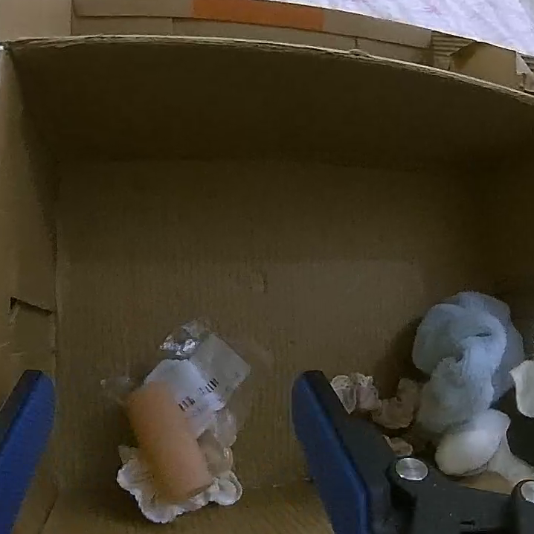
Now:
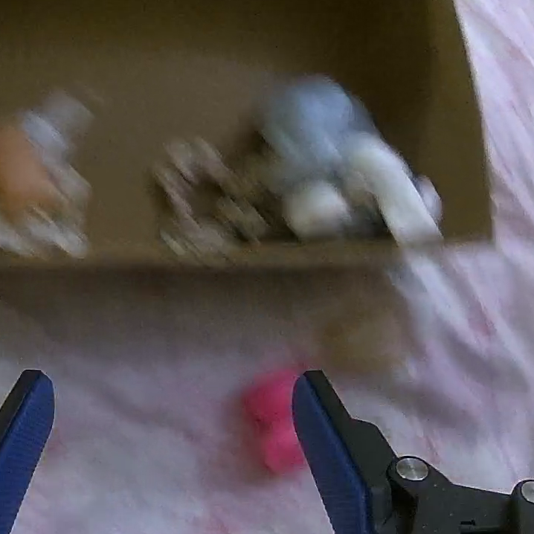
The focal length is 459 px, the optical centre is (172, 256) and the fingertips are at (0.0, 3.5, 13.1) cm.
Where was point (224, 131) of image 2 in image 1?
[374, 352]
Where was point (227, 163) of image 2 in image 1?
[380, 392]
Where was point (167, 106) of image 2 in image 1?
[318, 330]
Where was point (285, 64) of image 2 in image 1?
[422, 254]
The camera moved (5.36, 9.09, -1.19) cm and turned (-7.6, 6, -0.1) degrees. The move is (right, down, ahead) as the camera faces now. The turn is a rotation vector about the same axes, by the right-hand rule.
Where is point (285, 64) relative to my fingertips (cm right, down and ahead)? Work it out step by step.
In image 1: (422, 254)
Lens distortion: too large to triangulate
Depth ~ 26.5 cm
Right of the camera ~ 7.1 cm
Down from the camera ~ -12.1 cm
Offset = (right, down, depth) - fingertips = (7.1, -12.1, 26.5) - (0.0, 3.5, 13.1) = (7.1, -15.6, 13.4) cm
If I closed now, would that point be between the fingertips? no
